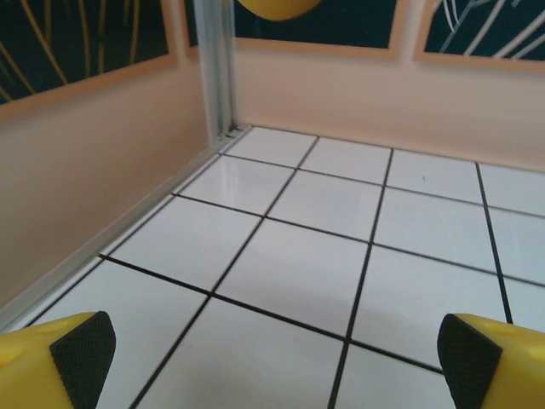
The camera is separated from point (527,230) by 30.3 centimeters.
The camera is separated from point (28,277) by 27.6 centimeters.
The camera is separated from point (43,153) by 28.0 centimeters.
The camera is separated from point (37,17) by 26.4 centimeters.
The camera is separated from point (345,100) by 46.8 centimeters.
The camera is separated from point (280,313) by 23.0 centimeters.
